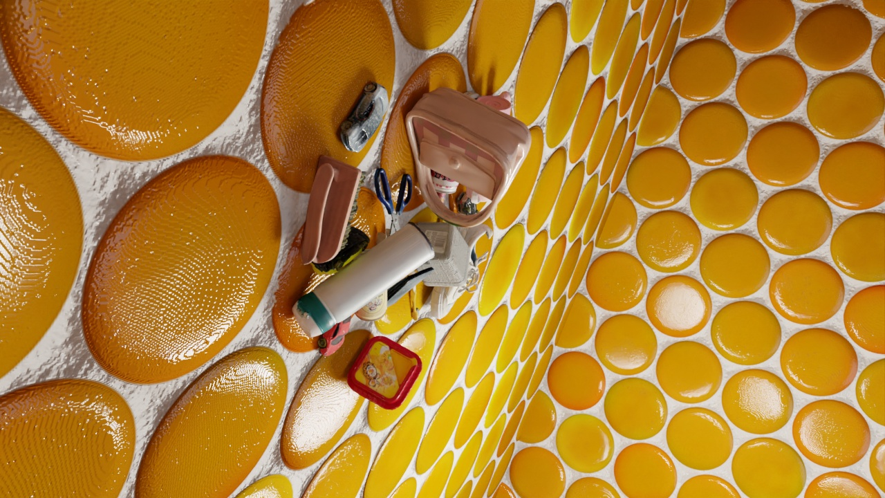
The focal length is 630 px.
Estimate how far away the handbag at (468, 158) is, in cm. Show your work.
Opposite edges: (405, 117), (512, 182)
Actual size parallel to the image plane ≈ 20.6 cm
Size in pixels = √((512 - 405)² + (182 - 117)²) = 125 px
Distance = focal length × actual size / size in pixels = 630 × 20.6 / 125 = 103.8 cm
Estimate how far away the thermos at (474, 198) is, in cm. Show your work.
Opposite edges: (494, 95), (485, 203)
Actual size parallel to the image plane ≈ 20.4 cm
Size in pixels = √((494 - 485)² + (203 - 95)²) = 108 px
Distance = focal length × actual size / size in pixels = 630 × 20.4 / 108 = 119.0 cm
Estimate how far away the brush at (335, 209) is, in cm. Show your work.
Opposite edges: (342, 162), (315, 264)
Actual size parallel to the image plane ≈ 14.2 cm
Size in pixels = √((342 - 315)² + (264 - 162)²) = 106 px
Distance = focal length × actual size / size in pixels = 630 × 14.2 / 106 = 84.4 cm
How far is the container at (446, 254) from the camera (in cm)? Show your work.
Opposite edges: (443, 222), (443, 287)
Actual size parallel to the image plane ≈ 12.1 cm
Size in pixels = 287 - 222 = 65 px
Distance = focal length × actual size / size in pixels = 630 × 12.1 / 65 = 117.3 cm
